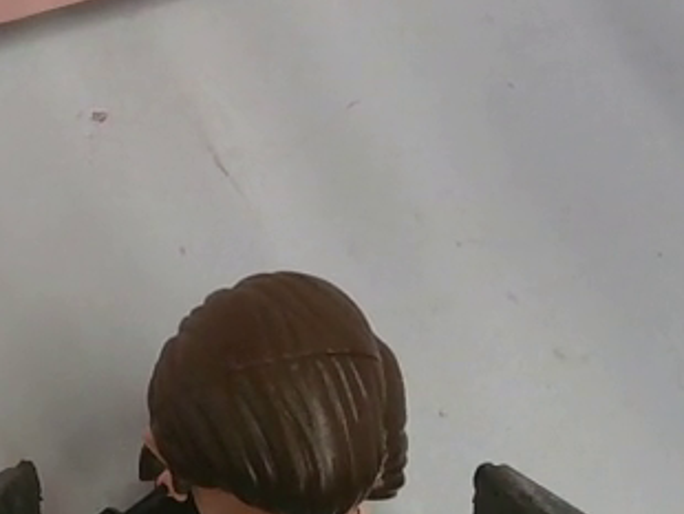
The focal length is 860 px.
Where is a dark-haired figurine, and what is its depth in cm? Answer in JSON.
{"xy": [279, 413], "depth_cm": 12.8}
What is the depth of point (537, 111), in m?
0.264
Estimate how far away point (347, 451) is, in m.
0.130
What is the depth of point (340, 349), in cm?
13.5
